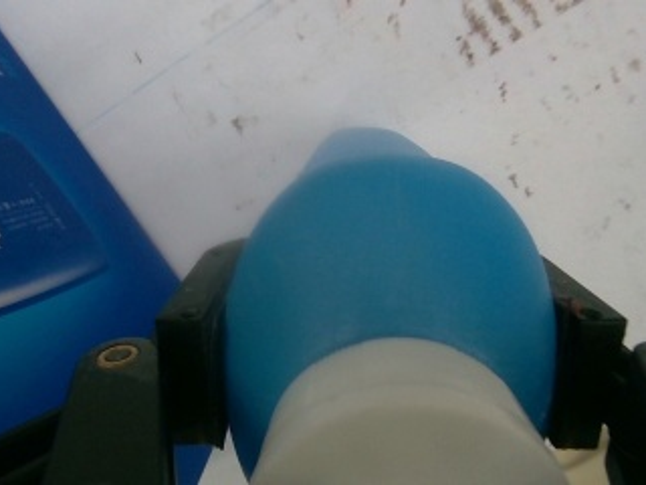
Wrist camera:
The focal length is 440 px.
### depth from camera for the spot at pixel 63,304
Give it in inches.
6.3 in

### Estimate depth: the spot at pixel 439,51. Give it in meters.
0.221 m

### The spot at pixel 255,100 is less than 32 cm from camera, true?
Yes

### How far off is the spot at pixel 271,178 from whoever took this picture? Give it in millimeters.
230 mm

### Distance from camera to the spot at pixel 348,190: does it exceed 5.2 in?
No

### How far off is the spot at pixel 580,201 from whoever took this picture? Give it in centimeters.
24.3 cm

